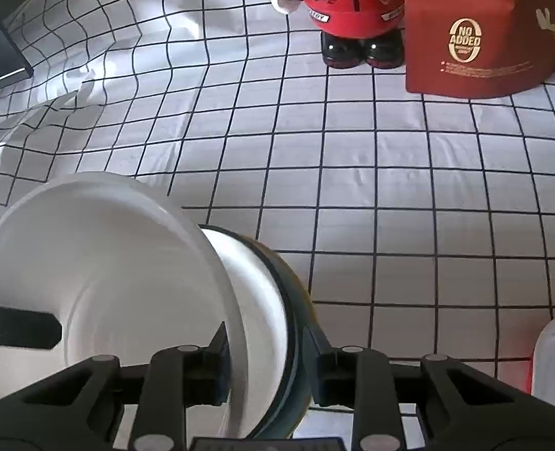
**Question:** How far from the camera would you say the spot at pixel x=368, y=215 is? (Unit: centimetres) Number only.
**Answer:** 30.4

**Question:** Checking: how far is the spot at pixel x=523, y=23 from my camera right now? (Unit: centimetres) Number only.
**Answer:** 23.5

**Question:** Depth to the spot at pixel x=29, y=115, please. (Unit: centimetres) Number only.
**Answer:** 44.1

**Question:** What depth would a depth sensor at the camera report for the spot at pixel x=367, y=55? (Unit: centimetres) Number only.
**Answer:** 36.5

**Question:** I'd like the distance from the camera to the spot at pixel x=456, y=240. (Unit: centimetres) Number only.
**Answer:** 27.8

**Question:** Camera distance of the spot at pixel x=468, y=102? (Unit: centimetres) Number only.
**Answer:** 32.5

